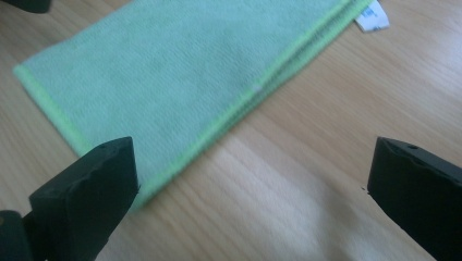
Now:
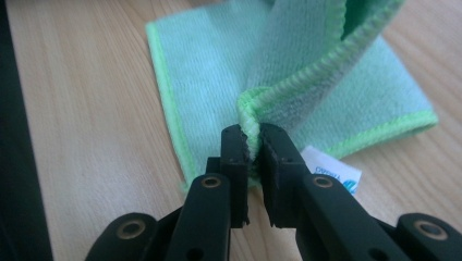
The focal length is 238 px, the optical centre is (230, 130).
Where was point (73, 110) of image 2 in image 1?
out of view
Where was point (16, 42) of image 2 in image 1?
out of view
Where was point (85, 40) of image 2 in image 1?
out of view
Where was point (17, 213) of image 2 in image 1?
out of view
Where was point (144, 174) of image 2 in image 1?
out of view
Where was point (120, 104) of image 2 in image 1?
out of view
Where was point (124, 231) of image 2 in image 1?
on the gripper
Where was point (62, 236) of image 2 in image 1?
out of view
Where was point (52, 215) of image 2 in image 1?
out of view
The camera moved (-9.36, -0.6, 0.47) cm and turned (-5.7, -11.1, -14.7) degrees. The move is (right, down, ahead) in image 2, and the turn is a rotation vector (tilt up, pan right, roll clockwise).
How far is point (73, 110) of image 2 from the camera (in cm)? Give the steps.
Same point in image 1: out of view, so can't triangulate
Depth ≈ 14.7 cm
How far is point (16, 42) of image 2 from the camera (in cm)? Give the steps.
Same point in image 1: out of view, so can't triangulate
Depth ≈ 17.6 cm
